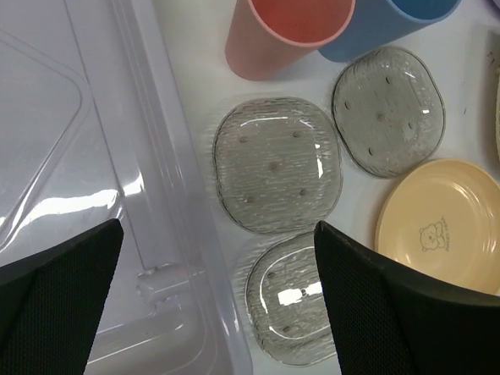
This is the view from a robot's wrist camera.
1. Determine how far the end effector tips are from the blue cup at (392, 9).
0.234 m.
